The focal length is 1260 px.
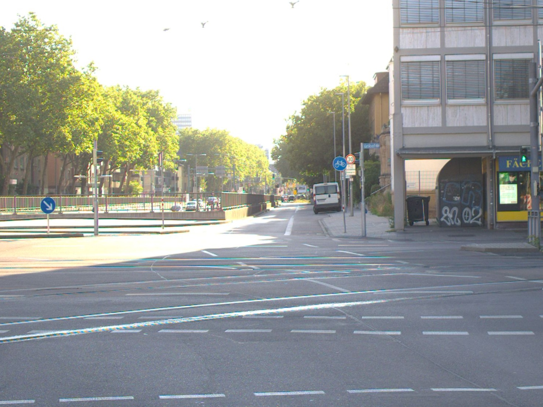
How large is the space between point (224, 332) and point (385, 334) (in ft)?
5.68

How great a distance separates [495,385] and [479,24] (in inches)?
1599

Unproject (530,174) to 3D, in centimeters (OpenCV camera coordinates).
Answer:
(1107, -126, 5371)

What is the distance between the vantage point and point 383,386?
996cm

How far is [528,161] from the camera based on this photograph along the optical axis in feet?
156

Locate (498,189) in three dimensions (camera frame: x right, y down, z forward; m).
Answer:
(8.88, -0.52, 49.15)

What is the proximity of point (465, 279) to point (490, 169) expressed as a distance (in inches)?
1297

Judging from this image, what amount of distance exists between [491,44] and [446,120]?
3.44 m

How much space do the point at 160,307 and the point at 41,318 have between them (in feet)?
6.03

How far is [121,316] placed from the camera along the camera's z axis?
51.6ft

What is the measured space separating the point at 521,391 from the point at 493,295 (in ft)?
27.7

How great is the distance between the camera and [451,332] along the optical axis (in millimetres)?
13677

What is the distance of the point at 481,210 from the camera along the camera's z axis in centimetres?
5245

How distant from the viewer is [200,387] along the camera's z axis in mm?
9888

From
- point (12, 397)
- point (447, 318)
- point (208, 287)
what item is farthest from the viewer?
point (208, 287)

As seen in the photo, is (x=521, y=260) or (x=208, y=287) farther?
(x=521, y=260)

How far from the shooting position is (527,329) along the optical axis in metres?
13.8

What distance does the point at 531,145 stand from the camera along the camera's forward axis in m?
49.1

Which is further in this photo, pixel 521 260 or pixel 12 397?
pixel 521 260

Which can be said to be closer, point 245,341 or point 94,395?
point 94,395

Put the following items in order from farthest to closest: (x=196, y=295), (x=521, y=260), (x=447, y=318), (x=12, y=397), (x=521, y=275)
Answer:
1. (x=521, y=260)
2. (x=521, y=275)
3. (x=196, y=295)
4. (x=447, y=318)
5. (x=12, y=397)

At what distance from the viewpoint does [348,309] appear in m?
16.0

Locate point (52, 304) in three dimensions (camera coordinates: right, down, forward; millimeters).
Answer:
(-3056, 1397, 17720)
